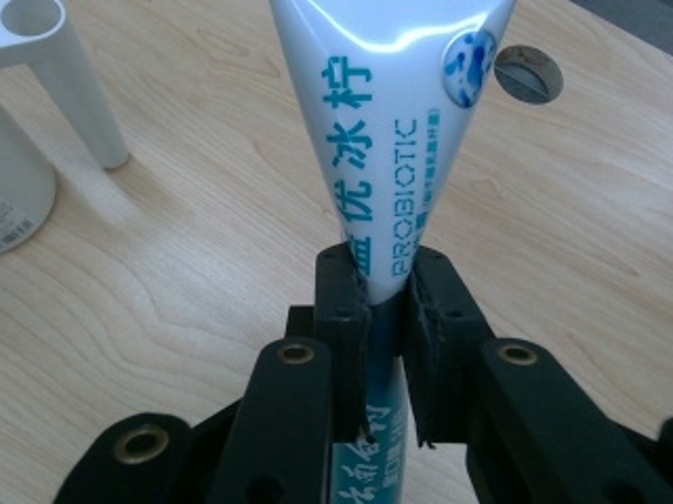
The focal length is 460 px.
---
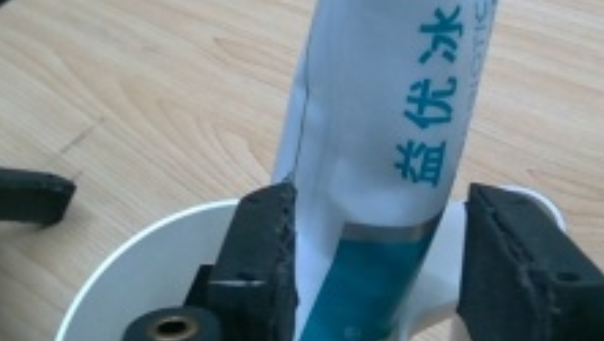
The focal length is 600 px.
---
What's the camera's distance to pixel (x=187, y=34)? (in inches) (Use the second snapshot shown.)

14.3

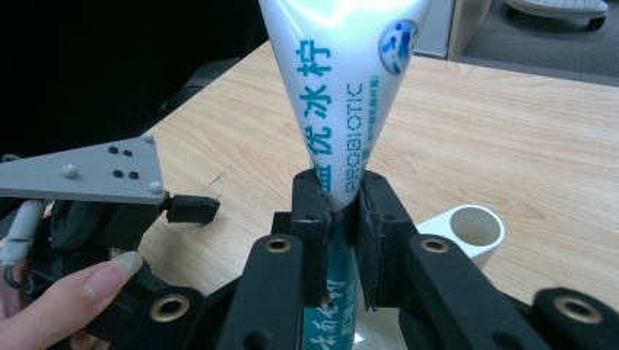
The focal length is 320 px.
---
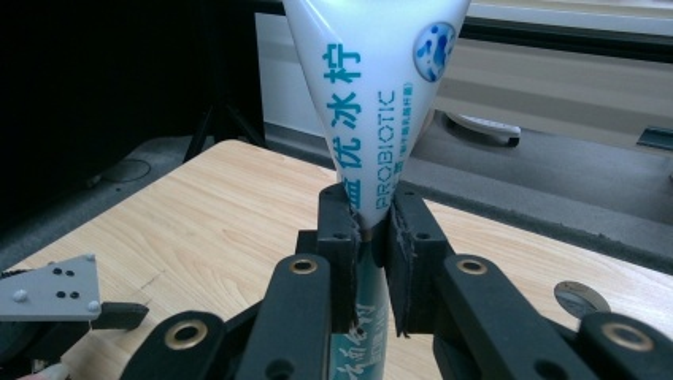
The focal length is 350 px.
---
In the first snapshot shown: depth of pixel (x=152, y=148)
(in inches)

10.1

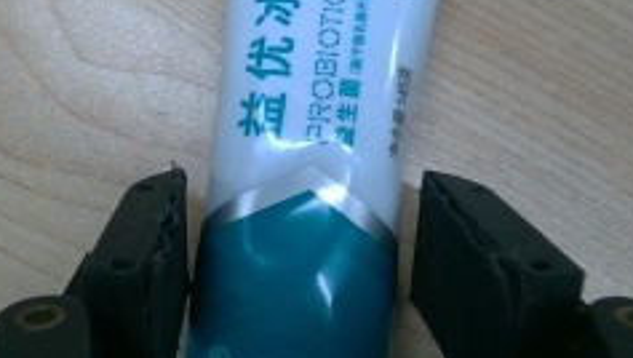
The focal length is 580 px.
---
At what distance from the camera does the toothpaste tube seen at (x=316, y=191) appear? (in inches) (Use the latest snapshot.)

3.8

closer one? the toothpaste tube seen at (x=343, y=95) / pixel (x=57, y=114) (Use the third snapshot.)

toothpaste tube seen at (x=343, y=95)

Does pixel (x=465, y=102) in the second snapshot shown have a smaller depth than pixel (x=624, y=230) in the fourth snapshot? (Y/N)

Y.

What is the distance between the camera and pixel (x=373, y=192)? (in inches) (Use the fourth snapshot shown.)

3.4

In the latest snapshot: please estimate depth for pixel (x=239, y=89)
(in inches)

3.9

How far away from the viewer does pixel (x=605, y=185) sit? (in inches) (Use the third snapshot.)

9.6

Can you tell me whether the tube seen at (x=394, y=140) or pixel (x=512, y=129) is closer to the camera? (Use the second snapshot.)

tube seen at (x=394, y=140)

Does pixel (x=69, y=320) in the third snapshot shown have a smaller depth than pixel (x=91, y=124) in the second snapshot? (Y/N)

Y.

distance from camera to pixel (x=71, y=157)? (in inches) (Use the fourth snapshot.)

51.2

